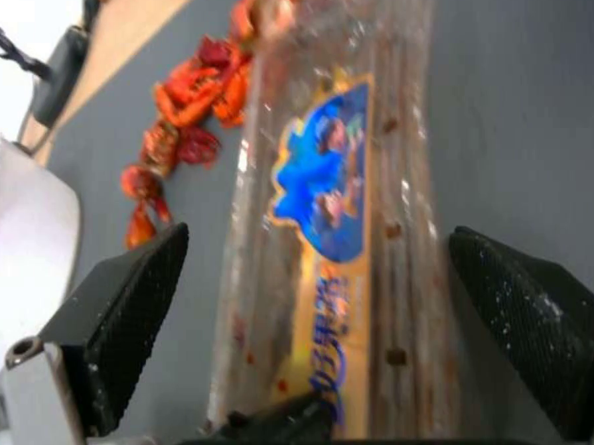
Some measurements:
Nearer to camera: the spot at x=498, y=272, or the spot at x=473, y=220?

Of the spot at x=473, y=220 and the spot at x=498, y=272, the one nearer the lens is the spot at x=498, y=272.

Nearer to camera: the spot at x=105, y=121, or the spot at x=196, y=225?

Of the spot at x=196, y=225 and the spot at x=105, y=121, the one nearer the lens is the spot at x=196, y=225.

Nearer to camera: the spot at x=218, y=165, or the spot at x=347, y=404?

Of the spot at x=347, y=404 and the spot at x=218, y=165, the one nearer the lens is the spot at x=347, y=404.

